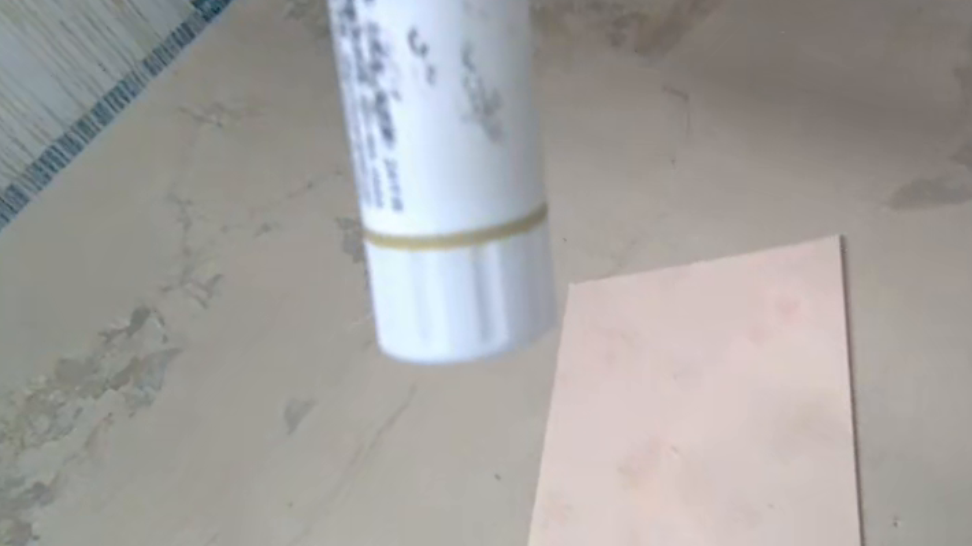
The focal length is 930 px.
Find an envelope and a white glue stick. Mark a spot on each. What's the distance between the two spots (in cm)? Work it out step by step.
Envelope: at (693, 493), depth ≈ 30.7 cm
White glue stick: at (440, 92), depth ≈ 10.9 cm
Difference across the image ≈ 11.5 cm
Depth difference = 30.7 − 10.9 = 19.8 cm
Total distance = √(difference across the image² + depth difference²) = √(11.5² + 19.8²) = 22.9 cm
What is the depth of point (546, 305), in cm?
12.1
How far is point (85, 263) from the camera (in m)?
0.576
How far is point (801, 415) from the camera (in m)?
0.308
